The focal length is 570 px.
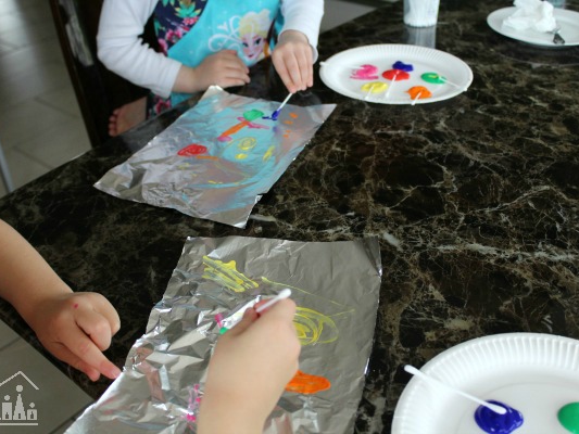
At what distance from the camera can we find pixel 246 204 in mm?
732

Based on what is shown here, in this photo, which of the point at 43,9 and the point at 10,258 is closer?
the point at 10,258

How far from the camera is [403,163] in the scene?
31.7 inches

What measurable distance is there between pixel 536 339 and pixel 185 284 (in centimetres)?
35

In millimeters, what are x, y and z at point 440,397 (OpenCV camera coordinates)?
(128, 153, 485)

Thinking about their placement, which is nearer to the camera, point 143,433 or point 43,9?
point 143,433

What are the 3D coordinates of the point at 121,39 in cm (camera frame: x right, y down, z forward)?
(-32, -34, 112)

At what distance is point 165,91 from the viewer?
1.13 meters

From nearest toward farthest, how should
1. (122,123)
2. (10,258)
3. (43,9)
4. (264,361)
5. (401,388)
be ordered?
(264,361) → (401,388) → (10,258) → (122,123) → (43,9)

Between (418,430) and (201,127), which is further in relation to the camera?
(201,127)

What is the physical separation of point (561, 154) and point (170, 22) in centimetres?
79

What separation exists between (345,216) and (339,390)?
0.87 ft

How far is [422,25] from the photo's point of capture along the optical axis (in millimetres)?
1203

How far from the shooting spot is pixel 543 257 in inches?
25.1

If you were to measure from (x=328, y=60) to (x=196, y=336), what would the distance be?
0.67 meters

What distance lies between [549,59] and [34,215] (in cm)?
93

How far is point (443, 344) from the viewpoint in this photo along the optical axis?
1.79 ft

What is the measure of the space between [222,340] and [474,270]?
1.05 ft

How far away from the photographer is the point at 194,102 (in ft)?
3.17

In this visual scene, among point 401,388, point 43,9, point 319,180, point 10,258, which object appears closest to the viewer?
point 401,388

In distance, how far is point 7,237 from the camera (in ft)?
2.17

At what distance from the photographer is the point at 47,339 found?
0.57 m

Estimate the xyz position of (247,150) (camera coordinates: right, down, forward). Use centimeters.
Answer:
(-6, -10, 84)
